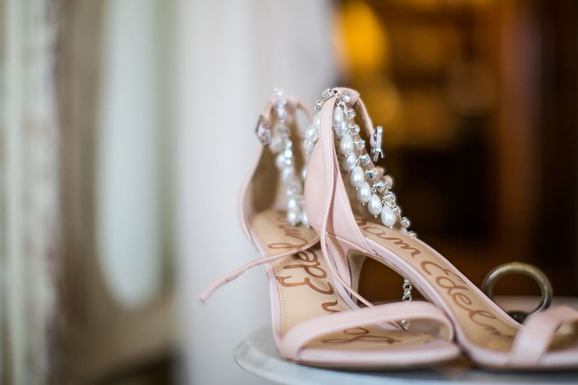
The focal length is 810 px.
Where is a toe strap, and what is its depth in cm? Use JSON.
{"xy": [359, 320], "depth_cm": 40.4}
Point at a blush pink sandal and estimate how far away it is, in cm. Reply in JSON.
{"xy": [308, 275], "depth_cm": 48.0}
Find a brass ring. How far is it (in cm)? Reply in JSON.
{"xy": [525, 272], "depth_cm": 47.6}
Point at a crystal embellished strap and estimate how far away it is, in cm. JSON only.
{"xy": [363, 168], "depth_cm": 49.0}
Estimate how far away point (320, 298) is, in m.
0.462
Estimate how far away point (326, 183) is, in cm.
46.1
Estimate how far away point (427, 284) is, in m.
0.441
